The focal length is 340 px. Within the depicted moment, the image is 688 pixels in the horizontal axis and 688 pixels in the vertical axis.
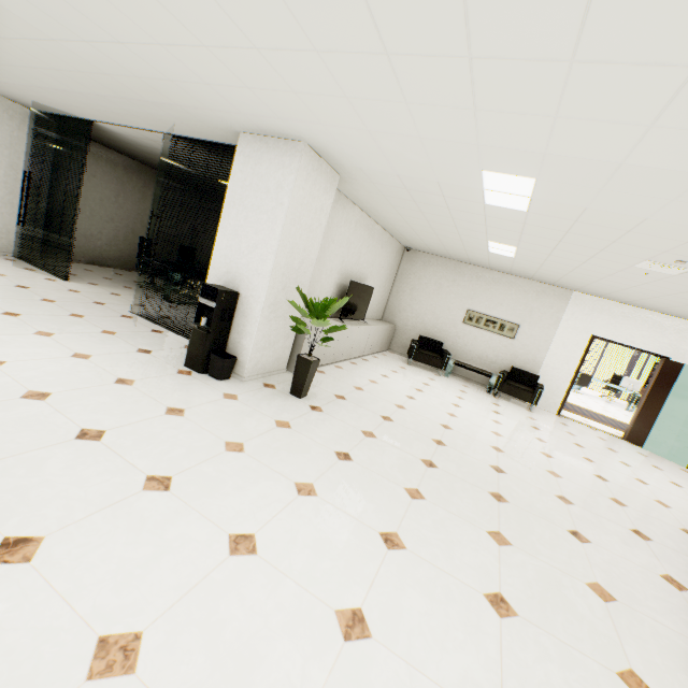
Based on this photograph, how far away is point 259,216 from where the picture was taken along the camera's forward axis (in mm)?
4273

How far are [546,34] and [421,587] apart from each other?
120 inches

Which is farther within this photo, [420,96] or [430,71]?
[420,96]

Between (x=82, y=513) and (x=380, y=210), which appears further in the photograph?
(x=380, y=210)

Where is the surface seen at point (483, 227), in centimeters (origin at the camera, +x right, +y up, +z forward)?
(211, 177, 522)

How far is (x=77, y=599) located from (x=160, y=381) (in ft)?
8.39

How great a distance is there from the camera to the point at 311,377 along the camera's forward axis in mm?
4574

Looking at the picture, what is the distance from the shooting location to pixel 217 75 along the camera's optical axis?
3006 millimetres

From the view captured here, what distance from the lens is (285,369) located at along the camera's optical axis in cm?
538

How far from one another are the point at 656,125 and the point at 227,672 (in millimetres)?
3484

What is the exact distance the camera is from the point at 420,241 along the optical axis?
8.12 meters

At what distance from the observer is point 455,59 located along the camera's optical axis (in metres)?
1.93

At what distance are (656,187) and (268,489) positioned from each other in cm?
372

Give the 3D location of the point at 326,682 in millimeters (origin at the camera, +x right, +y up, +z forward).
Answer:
(-77, -1468, 1494)

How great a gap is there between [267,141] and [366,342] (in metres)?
4.86

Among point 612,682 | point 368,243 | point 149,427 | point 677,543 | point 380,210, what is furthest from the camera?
point 368,243

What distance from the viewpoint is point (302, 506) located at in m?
2.53

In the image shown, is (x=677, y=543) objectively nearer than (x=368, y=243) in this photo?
Yes

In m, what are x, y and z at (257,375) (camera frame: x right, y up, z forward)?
(-1.19, -0.44, 4.75)

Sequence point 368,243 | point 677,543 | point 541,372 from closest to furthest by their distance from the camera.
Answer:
point 677,543
point 368,243
point 541,372

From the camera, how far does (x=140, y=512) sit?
2.05m

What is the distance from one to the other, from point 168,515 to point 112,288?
691 cm

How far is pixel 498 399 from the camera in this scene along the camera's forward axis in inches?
327
